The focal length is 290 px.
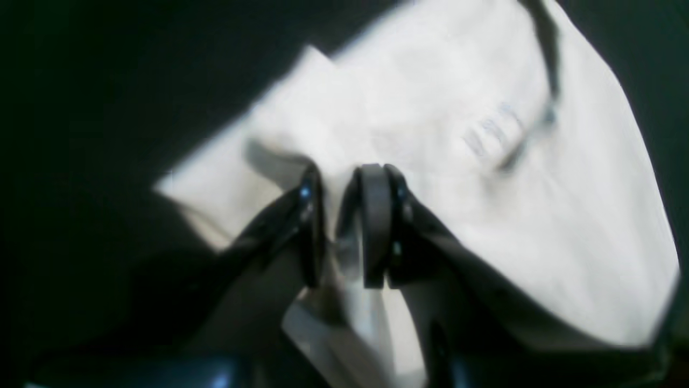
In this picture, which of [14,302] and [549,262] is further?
[549,262]

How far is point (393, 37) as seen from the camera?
0.456ft

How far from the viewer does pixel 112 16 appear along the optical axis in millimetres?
107

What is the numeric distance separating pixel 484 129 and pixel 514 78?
36 millimetres

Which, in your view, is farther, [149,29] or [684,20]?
[684,20]

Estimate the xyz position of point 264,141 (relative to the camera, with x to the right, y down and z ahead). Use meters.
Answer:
(-0.035, -0.023, 0.119)

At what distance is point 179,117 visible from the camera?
11.5 cm

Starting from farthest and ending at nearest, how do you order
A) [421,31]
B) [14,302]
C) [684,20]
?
[684,20]
[421,31]
[14,302]

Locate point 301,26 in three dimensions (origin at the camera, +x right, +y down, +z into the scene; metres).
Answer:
(-0.022, -0.075, 0.128)

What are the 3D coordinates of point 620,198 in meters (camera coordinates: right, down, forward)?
(0.169, 0.001, 0.181)

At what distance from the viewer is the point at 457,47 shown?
148 millimetres

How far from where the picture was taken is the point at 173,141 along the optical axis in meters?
0.115

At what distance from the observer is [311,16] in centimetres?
12.9

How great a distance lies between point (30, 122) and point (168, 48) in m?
0.054

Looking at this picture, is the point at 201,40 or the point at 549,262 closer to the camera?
the point at 201,40

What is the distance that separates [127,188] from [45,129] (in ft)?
0.108

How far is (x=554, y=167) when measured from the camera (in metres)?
0.165

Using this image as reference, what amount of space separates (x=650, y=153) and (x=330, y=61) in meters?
0.229

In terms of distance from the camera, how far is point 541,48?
0.163 m

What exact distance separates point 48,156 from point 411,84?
148mm

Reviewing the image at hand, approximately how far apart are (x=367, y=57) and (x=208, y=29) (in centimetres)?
6.8

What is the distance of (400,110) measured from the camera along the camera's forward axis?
0.139 metres

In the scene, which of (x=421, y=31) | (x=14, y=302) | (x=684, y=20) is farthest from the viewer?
(x=684, y=20)
